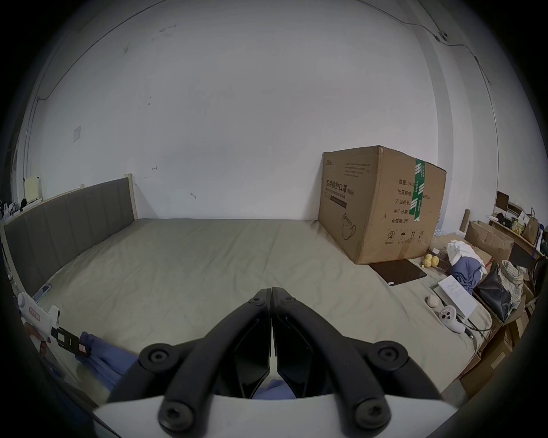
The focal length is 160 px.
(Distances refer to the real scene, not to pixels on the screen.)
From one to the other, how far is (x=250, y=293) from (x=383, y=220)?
57.5cm

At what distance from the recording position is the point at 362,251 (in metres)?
0.612

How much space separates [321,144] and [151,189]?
132.9 cm

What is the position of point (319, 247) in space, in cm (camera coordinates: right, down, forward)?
(22.3, 14.0, 77.0)

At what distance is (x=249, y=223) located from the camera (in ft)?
3.430

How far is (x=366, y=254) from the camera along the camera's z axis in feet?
2.022

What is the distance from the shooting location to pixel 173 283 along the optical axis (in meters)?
0.461

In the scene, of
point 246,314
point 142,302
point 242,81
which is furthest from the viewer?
point 242,81

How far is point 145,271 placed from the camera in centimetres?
48.9

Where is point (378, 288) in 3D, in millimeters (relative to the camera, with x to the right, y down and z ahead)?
(378, 249, 473)

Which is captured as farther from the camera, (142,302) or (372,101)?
(372,101)

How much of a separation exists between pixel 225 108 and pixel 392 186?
108.2 centimetres

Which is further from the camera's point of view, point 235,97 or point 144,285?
point 235,97

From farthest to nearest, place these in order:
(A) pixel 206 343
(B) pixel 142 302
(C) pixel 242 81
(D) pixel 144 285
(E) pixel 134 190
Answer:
(E) pixel 134 190 > (C) pixel 242 81 > (D) pixel 144 285 > (B) pixel 142 302 > (A) pixel 206 343

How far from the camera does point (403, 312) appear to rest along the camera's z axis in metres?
0.348

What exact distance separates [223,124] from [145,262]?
94.0cm

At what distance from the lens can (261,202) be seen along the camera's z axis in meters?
1.135

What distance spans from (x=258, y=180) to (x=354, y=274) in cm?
82.6

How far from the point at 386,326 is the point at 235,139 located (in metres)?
1.211

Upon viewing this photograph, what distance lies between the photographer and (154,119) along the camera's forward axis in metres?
0.851

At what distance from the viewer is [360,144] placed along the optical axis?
1.033 metres

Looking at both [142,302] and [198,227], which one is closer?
[142,302]

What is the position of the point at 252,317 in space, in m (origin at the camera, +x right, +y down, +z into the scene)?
(-0.011, 0.049, 0.070)
